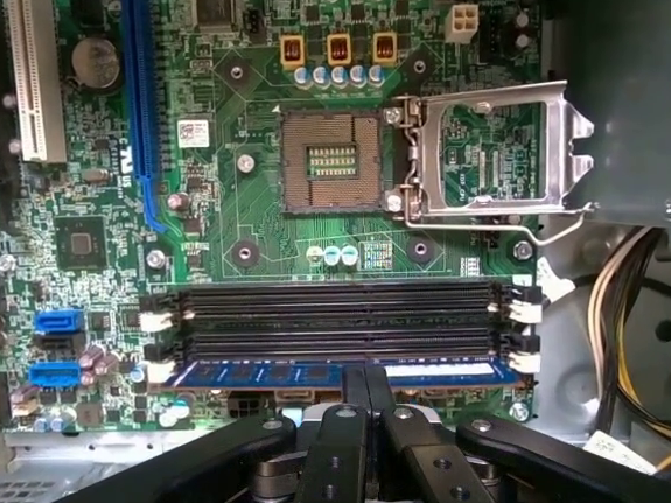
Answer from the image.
In camera coordinates, point (36, 320) has a depth of 0.195m.
From point (36, 320) to point (71, 449) it is 0.071m.
The estimated depth of point (637, 244) from the camera is 0.183m.
From point (637, 244) to point (203, 272) it is 0.179m.
Point (200, 283) has a depth from the camera of 0.199m.
Point (131, 288) and point (619, 236) are 0.213m apart.
Looking through the camera, point (203, 272) is about 0.199m away.
The depth of point (131, 288) is 0.201m.
